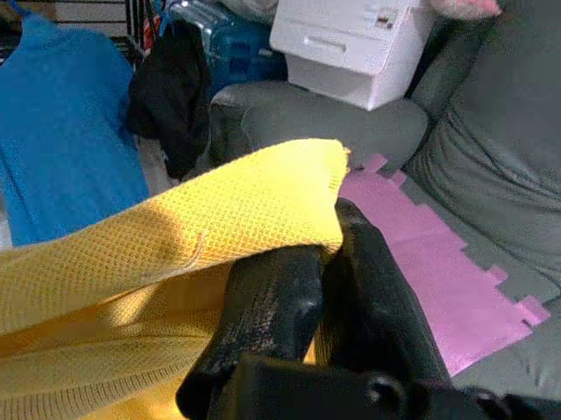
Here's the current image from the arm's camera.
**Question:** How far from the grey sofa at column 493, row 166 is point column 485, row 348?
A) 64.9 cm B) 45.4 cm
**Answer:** B

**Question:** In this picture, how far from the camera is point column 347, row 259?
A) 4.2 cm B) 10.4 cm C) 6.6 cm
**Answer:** C

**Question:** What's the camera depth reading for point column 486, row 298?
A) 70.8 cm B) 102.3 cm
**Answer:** A

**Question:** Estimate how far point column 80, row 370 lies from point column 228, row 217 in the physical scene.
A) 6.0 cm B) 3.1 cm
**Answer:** A

